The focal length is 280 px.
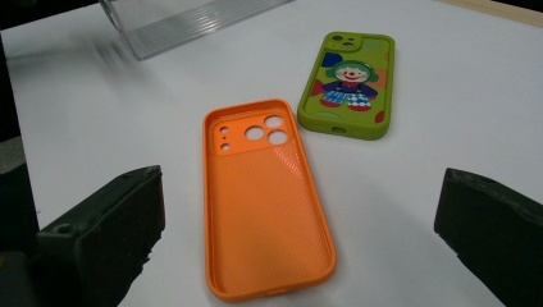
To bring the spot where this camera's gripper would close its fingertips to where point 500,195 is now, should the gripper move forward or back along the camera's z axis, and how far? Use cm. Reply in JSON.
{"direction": "back", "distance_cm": 4.2}

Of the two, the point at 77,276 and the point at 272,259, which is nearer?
the point at 77,276

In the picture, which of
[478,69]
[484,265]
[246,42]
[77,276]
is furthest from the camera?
[246,42]

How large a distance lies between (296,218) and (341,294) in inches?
2.02

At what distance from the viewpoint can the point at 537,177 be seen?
0.185m

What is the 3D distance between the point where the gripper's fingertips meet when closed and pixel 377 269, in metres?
0.091

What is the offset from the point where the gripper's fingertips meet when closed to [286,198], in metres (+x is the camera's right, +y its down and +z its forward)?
(0.001, 0.025, 0.079)

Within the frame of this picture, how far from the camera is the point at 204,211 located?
0.185m

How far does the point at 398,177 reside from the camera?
0.644ft

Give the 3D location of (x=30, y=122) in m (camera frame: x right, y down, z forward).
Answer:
(-0.248, -0.032, 0.284)

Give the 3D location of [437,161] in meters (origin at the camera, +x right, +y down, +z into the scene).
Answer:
(0.121, 0.006, 0.202)

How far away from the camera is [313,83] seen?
259mm

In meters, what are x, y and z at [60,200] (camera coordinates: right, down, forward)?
(-0.163, 0.036, 0.214)

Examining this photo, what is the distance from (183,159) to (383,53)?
22.2 centimetres

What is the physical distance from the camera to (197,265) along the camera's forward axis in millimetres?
170

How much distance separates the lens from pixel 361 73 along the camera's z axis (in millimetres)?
263

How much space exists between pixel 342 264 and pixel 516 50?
0.292 m

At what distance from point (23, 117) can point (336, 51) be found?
33.5 cm

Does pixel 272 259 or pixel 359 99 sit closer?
pixel 272 259

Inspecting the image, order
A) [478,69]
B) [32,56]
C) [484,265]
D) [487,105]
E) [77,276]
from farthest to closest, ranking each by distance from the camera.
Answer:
[32,56] → [478,69] → [487,105] → [484,265] → [77,276]

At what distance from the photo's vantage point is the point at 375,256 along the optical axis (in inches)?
6.40

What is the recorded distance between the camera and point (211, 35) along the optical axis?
36.7 cm

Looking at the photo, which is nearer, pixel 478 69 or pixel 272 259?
pixel 272 259

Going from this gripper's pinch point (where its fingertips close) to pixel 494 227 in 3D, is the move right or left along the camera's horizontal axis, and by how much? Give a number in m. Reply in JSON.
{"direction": "right", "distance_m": 0.048}

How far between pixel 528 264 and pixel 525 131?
0.673 feet

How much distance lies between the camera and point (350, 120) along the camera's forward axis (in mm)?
220

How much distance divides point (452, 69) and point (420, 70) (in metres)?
0.030
